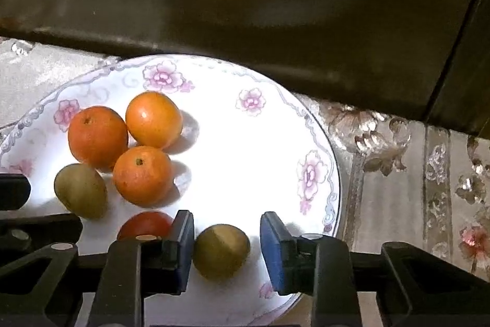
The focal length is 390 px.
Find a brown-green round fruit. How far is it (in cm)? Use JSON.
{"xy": [220, 250], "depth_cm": 13.1}
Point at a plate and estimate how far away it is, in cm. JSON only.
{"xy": [249, 153], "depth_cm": 21.3}
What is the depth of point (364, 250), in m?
0.184
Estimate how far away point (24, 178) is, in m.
0.167
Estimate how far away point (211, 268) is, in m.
0.132
